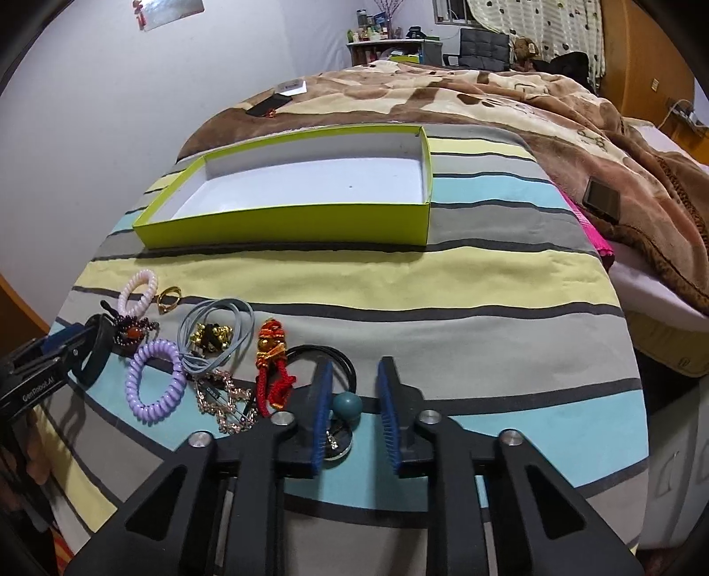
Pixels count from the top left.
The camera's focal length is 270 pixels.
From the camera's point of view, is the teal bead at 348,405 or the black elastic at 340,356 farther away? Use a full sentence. When the black elastic at 340,356 and the teal bead at 348,405 are compared by camera distance, the farther is the black elastic.
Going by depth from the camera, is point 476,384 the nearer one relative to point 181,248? yes
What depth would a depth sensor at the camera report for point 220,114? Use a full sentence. Measured from the camera, point 220,114 is 26.6in away.
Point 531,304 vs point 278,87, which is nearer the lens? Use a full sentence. Comparing point 531,304 with point 278,87, the nearer to the camera is point 531,304.
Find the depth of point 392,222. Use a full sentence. Relative to the camera, point 392,222 sits at a depth of 6.3in.
